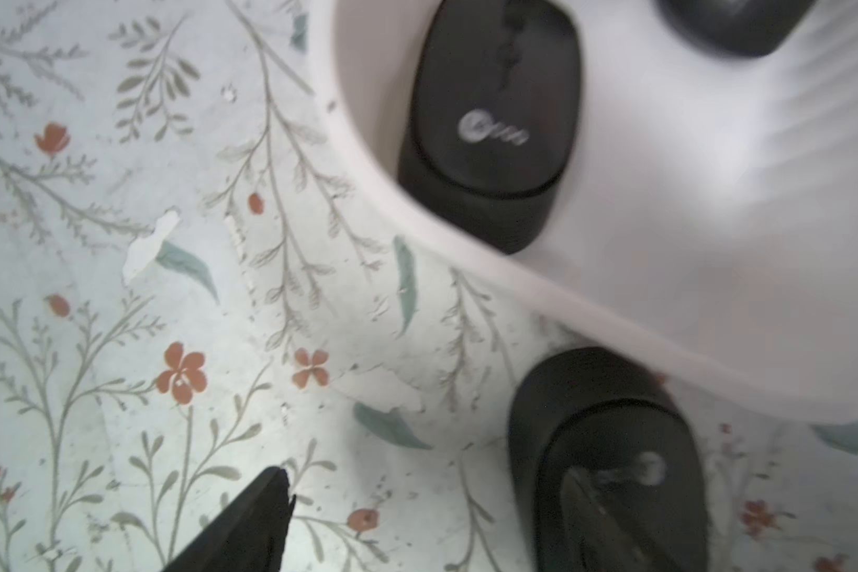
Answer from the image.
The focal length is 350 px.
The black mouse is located 4 inches from the end effector's fingertips.
